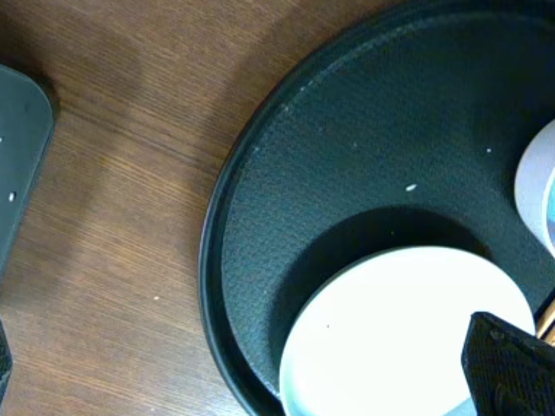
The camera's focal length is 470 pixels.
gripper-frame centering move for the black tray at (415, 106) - right: 0.113 meters, then down: 0.022 meters
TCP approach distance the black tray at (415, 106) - 0.224 meters
